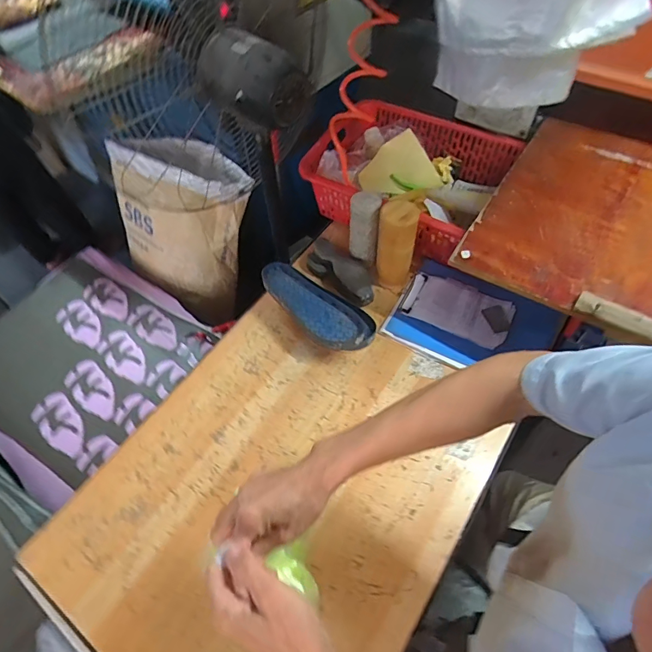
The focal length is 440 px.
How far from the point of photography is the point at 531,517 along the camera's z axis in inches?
27.78

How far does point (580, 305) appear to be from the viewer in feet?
2.284

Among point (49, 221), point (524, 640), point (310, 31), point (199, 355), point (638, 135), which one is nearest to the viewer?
point (524, 640)

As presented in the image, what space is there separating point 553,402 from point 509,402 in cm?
6.3

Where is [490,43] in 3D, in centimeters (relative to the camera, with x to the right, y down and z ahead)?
(21.3, -36.7, 56.5)

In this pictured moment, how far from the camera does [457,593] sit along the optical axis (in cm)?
127.0

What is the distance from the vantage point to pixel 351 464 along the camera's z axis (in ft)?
1.520

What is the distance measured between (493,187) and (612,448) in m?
0.930

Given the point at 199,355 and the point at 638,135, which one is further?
the point at 199,355

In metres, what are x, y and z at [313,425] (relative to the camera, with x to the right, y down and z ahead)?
(-0.025, 0.194, 0.852)

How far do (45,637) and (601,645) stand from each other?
0.970 m

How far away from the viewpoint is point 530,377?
42.6 centimetres

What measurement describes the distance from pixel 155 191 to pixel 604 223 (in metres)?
1.255

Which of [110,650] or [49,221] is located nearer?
[110,650]

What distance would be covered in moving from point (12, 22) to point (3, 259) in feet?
3.527

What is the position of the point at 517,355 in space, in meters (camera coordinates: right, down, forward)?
(0.210, 0.033, 0.478)

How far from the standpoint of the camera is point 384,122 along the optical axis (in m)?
1.160

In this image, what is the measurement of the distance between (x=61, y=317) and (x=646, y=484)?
65.00 inches

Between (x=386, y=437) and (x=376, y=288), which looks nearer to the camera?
(x=386, y=437)

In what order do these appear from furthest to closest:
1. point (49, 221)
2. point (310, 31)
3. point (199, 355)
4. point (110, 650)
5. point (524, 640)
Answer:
point (49, 221), point (199, 355), point (310, 31), point (110, 650), point (524, 640)

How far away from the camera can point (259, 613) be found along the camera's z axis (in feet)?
1.167

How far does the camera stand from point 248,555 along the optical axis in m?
0.386

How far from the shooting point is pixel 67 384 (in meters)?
1.349
